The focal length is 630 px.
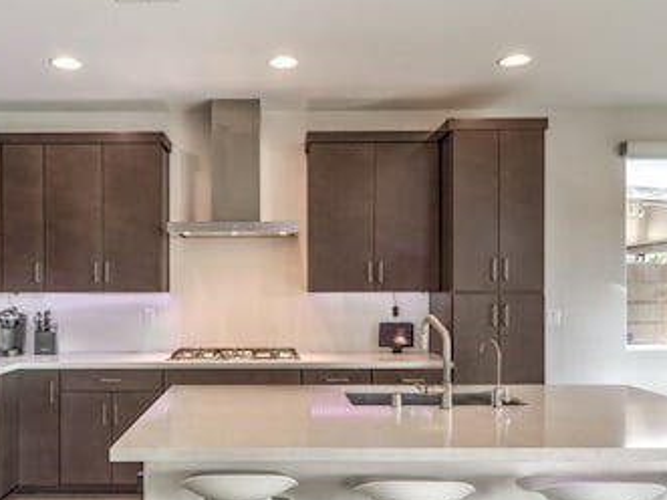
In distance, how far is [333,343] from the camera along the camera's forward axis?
485 centimetres

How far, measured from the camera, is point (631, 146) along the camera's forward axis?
503cm

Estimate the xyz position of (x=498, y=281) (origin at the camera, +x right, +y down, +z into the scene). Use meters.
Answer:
(1.09, 0.22, 4.37)

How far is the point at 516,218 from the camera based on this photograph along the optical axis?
4400mm

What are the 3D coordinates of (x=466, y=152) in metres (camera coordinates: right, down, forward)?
(0.87, -0.64, 4.39)

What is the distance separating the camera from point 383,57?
380cm

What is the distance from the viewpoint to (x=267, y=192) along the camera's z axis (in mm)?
4829

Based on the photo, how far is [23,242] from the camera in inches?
171

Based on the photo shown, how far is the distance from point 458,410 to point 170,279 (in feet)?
9.35

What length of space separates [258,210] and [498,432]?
2839mm

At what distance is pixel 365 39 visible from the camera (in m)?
3.52

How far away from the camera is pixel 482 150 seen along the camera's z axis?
4.40 m

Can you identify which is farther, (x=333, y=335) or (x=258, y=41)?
(x=333, y=335)

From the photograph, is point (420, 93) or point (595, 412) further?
point (420, 93)

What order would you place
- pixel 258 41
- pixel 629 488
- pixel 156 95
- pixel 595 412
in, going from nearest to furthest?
pixel 629 488
pixel 595 412
pixel 258 41
pixel 156 95

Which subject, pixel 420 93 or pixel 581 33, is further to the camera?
pixel 420 93

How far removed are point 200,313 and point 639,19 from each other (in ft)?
10.9

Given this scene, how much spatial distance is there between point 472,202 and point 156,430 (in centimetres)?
297

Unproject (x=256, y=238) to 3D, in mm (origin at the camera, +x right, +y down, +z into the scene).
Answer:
(-603, -79, 4837)

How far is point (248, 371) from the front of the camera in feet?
13.5

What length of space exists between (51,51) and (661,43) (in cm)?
340

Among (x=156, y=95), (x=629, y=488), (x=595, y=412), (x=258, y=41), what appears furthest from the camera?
(x=156, y=95)

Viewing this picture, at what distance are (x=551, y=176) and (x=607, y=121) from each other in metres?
0.59
